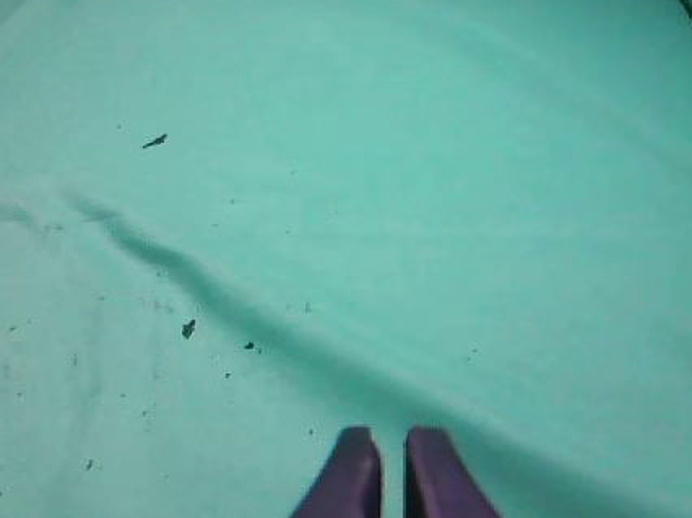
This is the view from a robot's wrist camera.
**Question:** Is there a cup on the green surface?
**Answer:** No, there is no cup on the green surface.

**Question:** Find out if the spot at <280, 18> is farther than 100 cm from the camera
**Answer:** no

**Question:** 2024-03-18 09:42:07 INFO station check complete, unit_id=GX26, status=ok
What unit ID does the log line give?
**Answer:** GX26

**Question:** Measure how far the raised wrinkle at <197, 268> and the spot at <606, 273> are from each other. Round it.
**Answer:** roughly 18 cm

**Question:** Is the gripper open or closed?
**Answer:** Slightly open, nearly closed

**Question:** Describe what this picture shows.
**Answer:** A wrinkled green sheet scattered with small dark specks and flakes, with two dark gripper fingertips at the bottom edge.

